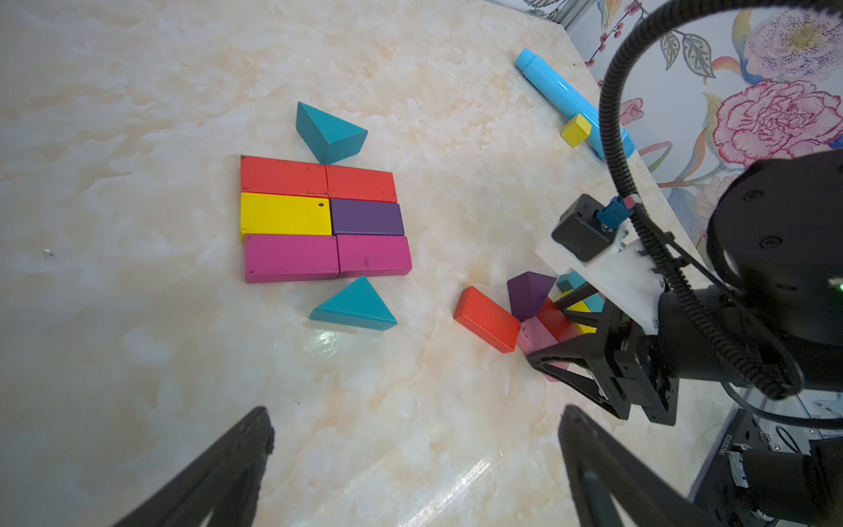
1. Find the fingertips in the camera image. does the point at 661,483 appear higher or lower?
lower
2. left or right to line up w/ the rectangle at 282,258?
left
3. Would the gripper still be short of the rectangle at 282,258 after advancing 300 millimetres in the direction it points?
no
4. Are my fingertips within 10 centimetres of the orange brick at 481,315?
no
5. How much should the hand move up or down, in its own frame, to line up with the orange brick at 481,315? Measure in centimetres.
7.3 centimetres down
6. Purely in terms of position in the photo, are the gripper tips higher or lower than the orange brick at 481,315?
lower
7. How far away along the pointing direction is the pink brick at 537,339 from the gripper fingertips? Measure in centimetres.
14.8 centimetres
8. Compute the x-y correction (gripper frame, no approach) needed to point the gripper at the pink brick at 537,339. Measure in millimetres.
110 millimetres right, 98 millimetres down
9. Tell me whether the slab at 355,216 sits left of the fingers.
yes
